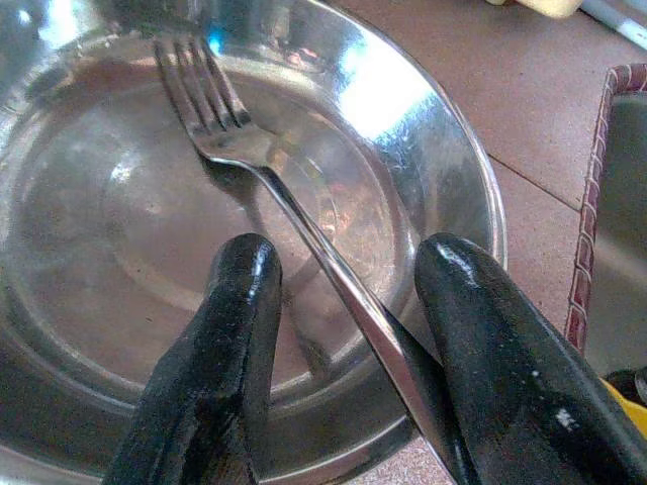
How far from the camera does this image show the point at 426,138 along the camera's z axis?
161mm

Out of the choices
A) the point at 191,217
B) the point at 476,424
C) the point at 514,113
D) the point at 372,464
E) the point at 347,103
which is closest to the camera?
the point at 476,424

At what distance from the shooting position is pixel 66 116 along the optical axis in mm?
144

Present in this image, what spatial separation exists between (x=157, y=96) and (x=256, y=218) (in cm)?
6.3

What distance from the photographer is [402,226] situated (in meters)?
0.157

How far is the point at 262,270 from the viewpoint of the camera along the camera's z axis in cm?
8.6

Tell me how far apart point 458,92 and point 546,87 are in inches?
2.65

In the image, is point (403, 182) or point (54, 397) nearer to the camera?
point (54, 397)

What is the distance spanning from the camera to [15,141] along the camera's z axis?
13.5cm

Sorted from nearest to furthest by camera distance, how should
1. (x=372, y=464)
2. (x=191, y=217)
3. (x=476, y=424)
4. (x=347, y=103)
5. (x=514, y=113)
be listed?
1. (x=476, y=424)
2. (x=372, y=464)
3. (x=191, y=217)
4. (x=347, y=103)
5. (x=514, y=113)

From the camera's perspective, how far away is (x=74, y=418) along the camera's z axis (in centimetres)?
9.8

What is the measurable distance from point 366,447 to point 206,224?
8.7 centimetres

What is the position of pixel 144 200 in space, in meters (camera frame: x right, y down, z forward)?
(-0.063, -0.015, 0.141)

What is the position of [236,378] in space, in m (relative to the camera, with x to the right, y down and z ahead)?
(-0.013, 0.020, 0.060)

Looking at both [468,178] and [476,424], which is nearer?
[476,424]

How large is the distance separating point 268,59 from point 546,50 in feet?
0.628

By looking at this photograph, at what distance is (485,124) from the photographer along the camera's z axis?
8.07 inches

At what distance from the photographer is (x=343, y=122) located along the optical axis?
0.173m

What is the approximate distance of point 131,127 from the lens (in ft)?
0.492

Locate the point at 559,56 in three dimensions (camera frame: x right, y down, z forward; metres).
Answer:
(0.149, -0.120, 0.257)

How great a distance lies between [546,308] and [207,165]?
144 mm

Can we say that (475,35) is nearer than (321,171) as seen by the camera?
No

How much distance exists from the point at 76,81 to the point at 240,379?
140 millimetres
